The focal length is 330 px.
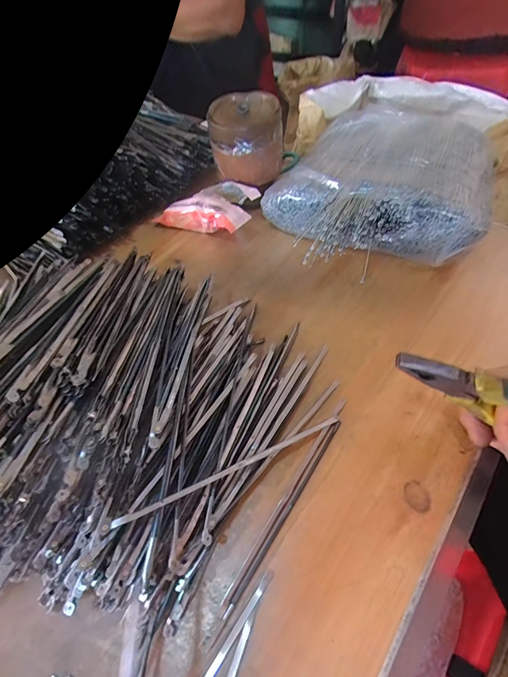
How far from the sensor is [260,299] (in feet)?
1.180

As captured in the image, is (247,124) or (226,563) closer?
(226,563)

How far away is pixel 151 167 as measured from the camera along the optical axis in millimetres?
435

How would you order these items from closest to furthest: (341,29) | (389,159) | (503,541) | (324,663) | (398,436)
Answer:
(324,663), (398,436), (503,541), (389,159), (341,29)

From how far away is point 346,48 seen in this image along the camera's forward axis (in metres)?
2.023

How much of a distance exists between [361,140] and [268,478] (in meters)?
0.399

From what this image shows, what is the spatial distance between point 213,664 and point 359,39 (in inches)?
103.92

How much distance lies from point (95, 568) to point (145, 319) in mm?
174

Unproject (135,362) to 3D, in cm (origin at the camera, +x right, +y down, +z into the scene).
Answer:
(-8.8, 1.7, 24.8)

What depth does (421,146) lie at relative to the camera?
369 millimetres

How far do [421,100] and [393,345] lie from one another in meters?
0.433

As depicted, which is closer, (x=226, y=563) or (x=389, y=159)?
(x=226, y=563)

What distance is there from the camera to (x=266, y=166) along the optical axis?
1.331 feet

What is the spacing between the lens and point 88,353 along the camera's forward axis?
232 millimetres

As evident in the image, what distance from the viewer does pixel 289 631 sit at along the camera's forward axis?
204mm

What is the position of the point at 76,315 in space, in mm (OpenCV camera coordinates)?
(-140, -18, 265)

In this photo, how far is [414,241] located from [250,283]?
0.176 metres

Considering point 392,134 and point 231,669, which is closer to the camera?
point 231,669

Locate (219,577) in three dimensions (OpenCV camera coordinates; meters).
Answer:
(-0.023, 0.159, 0.223)

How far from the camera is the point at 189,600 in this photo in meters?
0.216

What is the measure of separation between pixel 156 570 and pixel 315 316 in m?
0.245

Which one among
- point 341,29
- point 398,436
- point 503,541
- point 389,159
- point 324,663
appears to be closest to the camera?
point 324,663

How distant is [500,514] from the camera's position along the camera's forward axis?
330 mm
